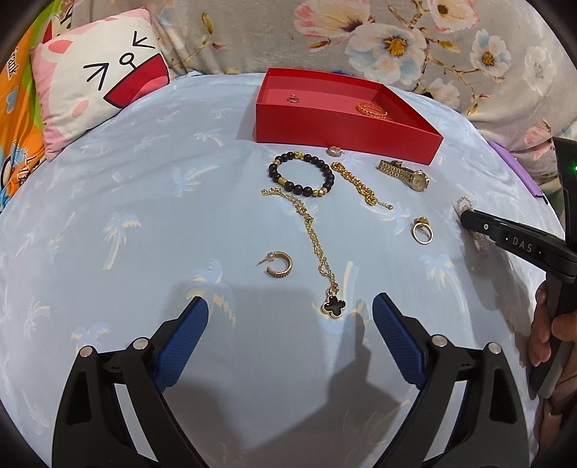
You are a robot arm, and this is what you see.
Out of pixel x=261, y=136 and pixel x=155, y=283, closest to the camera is pixel x=155, y=283.
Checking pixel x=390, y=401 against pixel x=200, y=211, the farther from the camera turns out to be pixel x=200, y=211.
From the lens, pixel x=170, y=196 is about 17 cm away.
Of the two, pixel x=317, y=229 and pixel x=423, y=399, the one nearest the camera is pixel x=423, y=399.
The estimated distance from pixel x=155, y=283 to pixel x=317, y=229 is 12 cm.
